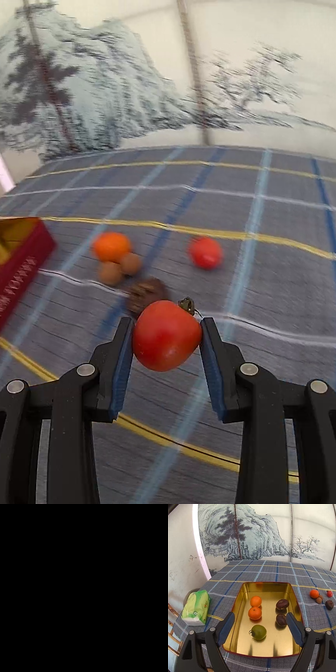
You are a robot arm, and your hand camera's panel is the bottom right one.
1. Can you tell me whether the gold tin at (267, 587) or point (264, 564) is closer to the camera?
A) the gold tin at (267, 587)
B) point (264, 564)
A
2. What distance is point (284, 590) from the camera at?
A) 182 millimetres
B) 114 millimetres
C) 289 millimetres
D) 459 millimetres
C
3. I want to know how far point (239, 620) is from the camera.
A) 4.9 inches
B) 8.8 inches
B
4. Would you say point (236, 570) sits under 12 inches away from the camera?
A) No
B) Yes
A
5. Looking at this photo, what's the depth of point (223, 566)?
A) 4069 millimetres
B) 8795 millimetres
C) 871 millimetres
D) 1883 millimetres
C
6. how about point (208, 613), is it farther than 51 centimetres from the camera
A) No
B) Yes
A
